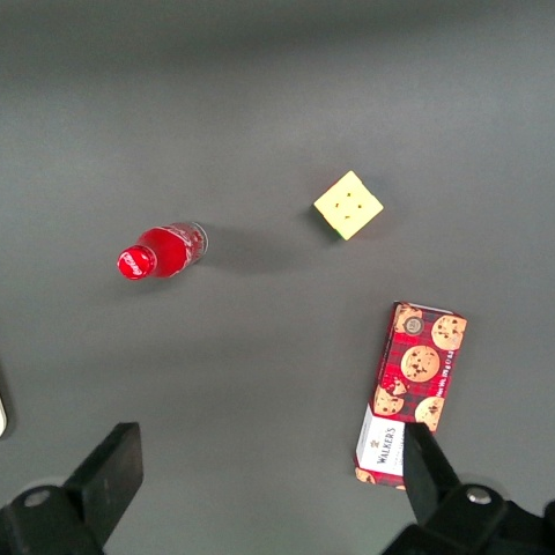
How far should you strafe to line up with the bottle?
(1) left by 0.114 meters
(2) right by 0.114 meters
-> (1)
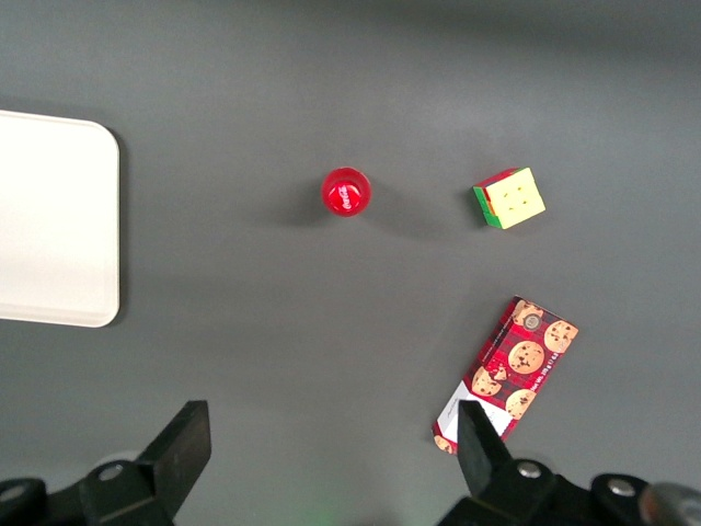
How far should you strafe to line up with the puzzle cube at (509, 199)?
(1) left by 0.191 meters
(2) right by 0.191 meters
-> (2)
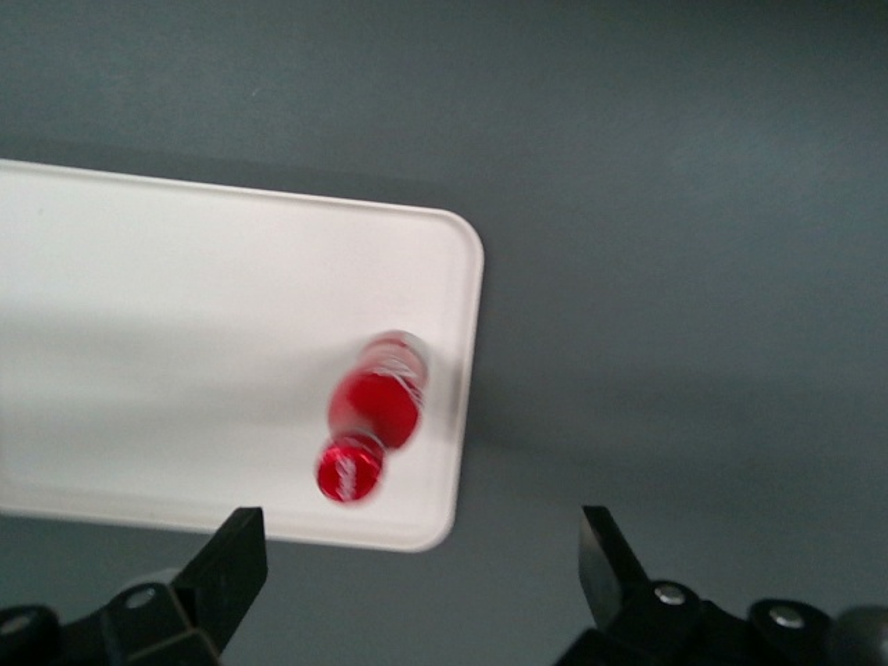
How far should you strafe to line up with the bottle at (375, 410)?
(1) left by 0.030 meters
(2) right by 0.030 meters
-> (1)
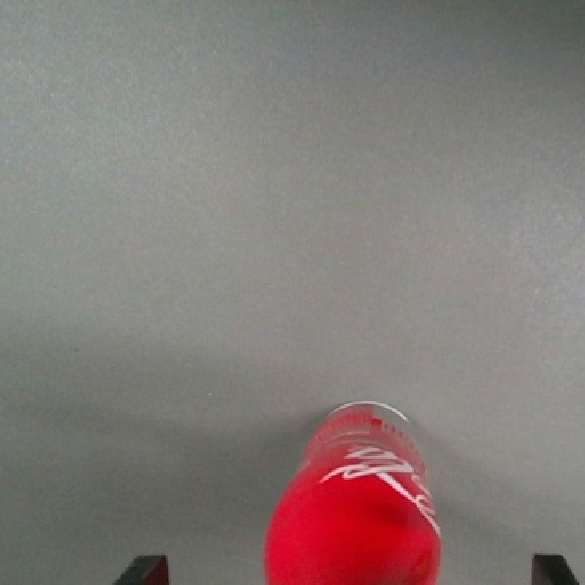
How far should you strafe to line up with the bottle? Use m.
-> right by 0.002 meters
